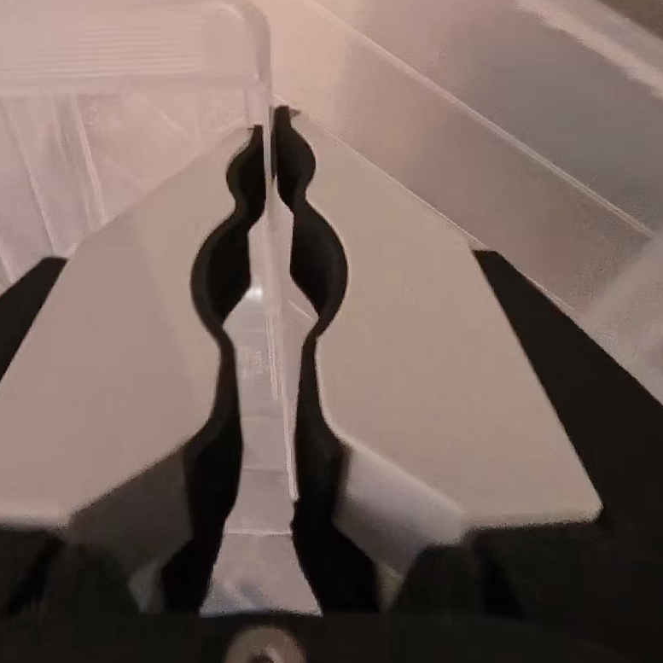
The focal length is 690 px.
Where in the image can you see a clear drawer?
(336, 15)

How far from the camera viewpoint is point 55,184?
0.492 ft

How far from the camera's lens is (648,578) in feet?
0.219

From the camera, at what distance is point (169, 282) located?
89 millimetres

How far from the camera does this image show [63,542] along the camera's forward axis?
0.065m

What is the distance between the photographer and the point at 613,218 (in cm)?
20.8

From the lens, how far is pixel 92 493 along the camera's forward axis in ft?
0.221
